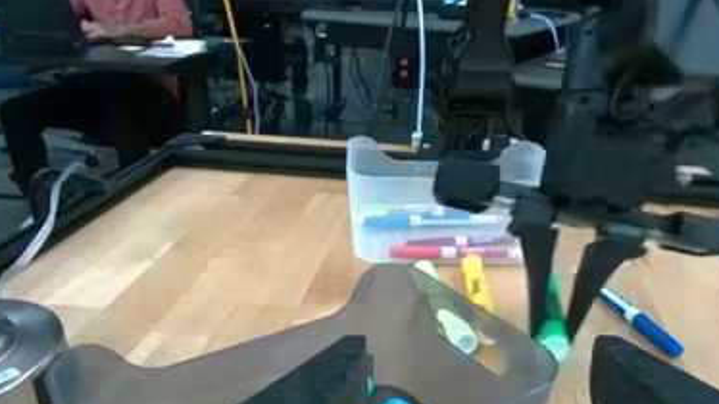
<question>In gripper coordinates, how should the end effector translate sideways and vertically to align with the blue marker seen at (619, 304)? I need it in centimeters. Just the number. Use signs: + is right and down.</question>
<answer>(15.1, 14.7)</answer>
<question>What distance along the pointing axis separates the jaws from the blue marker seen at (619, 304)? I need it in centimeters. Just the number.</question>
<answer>34.8</answer>
